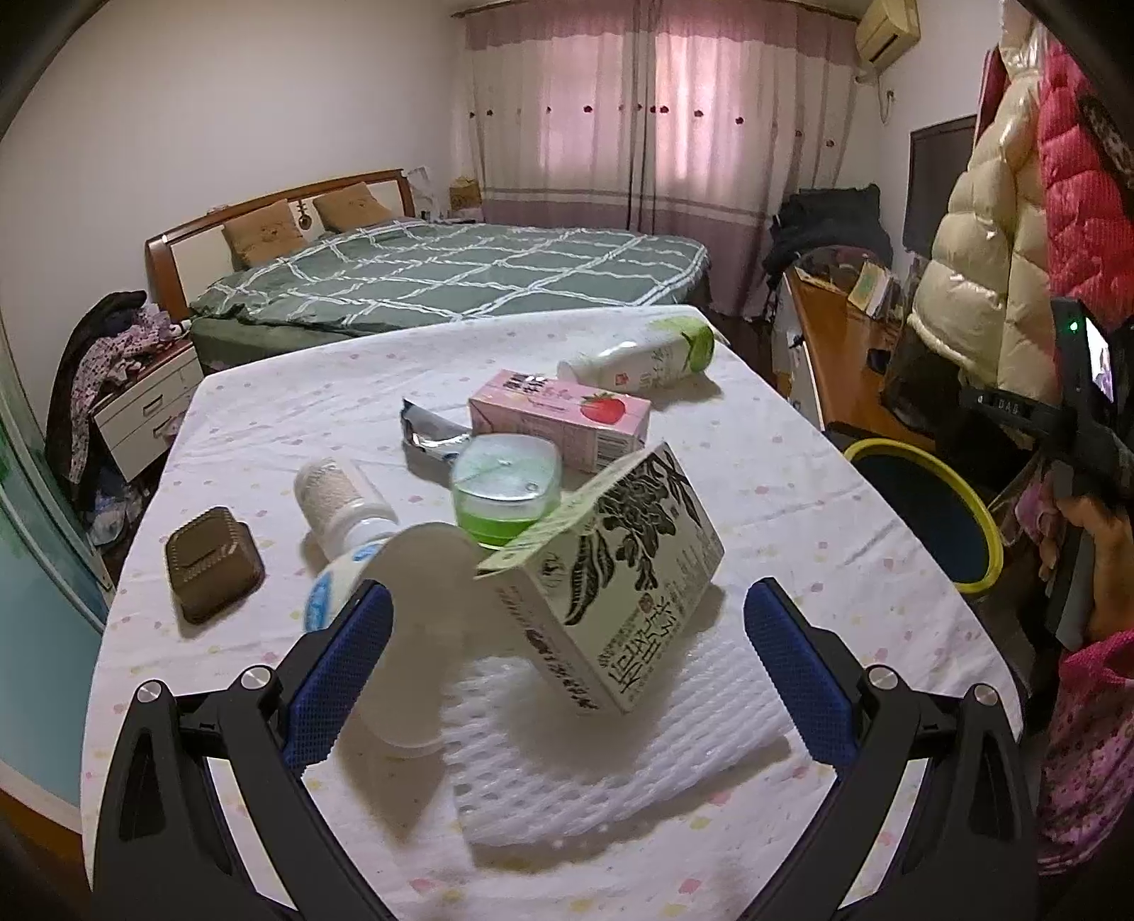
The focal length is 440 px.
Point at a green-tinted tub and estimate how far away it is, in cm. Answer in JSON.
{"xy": [505, 489], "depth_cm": 18.9}
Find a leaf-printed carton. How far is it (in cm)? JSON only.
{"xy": [624, 574], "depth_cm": 16.2}
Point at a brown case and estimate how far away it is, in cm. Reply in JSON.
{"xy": [213, 564], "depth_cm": 19.1}
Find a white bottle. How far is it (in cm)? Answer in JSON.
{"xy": [355, 525], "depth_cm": 20.7}
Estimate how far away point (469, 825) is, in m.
0.12
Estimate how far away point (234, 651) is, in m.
0.18
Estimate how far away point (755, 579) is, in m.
0.23
